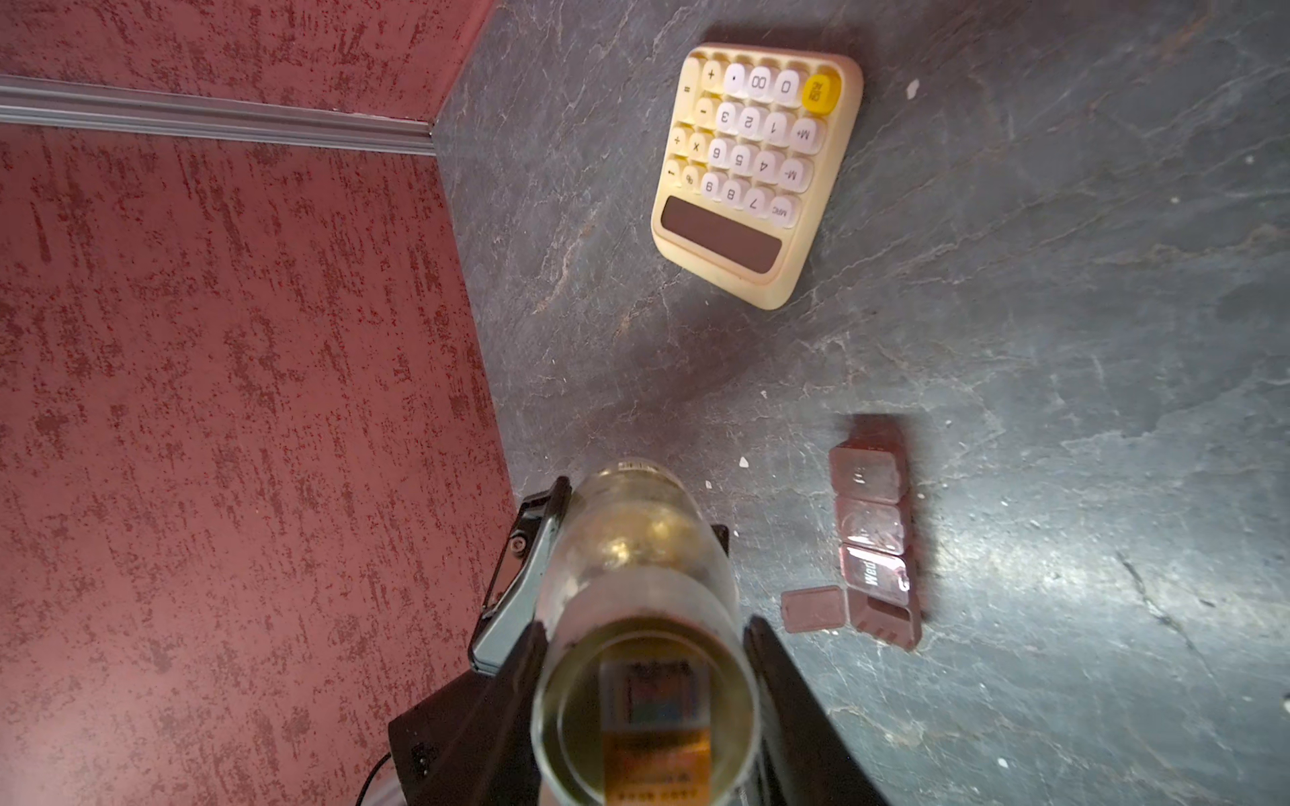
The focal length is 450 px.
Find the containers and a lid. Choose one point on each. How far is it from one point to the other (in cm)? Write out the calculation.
Containers: at (871, 539), depth ~ 26.5 cm
Lid: at (814, 609), depth ~ 29.2 cm
Difference across the image ~ 5.6 cm
Depth difference = 29.2 - 26.5 = 2.7 cm
Distance = sqrt(difference across the image**2 + depth difference**2) = sqrt(5.6**2 + 2.7**2) = 6.2 cm
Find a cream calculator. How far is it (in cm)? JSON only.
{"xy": [757, 176], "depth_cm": 27.1}
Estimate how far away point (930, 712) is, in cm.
28.5
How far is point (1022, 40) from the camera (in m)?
0.191
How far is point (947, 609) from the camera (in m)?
0.264
